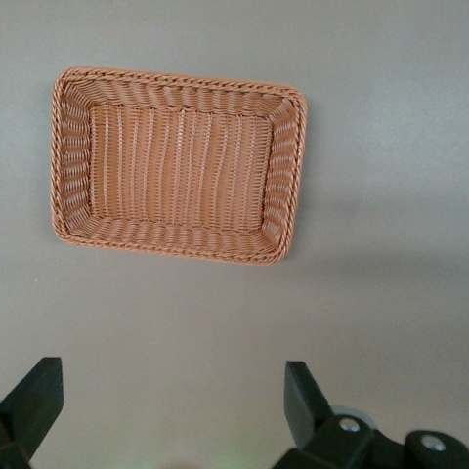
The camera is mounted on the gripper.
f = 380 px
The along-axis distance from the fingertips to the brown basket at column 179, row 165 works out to forty-three centimetres.
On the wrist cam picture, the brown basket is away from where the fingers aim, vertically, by fourteen centimetres up.
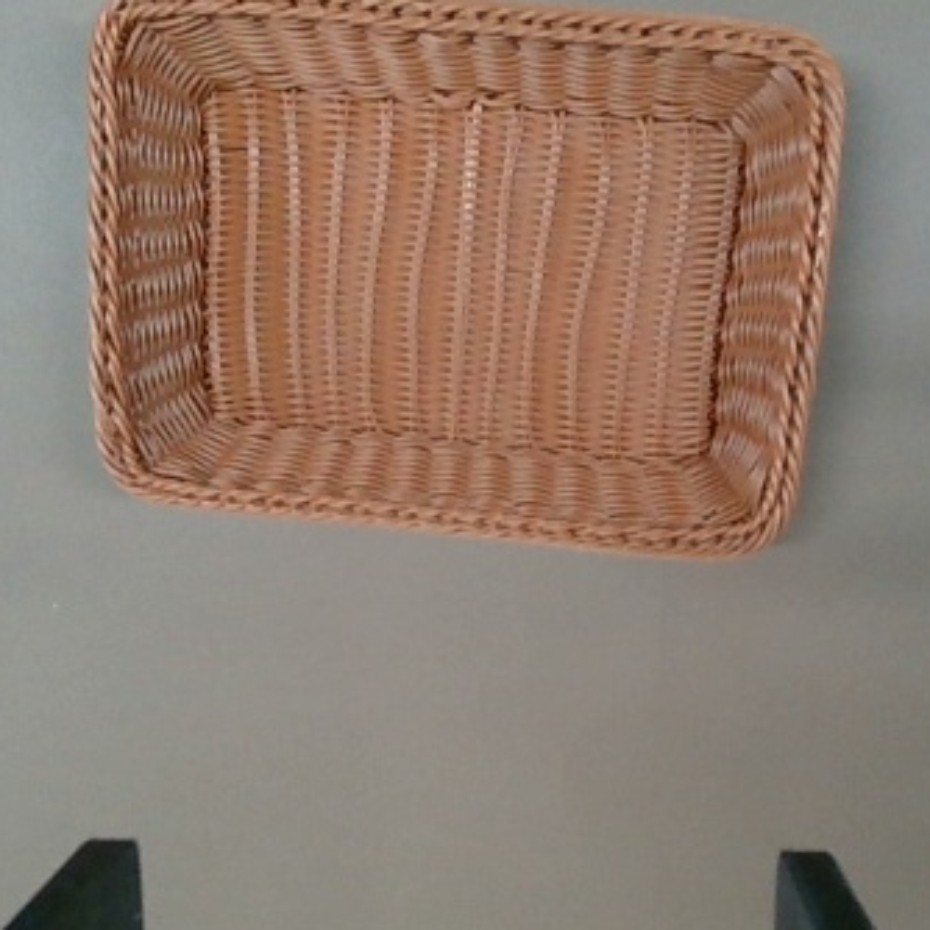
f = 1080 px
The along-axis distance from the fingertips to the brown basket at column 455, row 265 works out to forty-one centimetres.
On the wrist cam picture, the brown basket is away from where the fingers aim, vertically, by fifteen centimetres up.
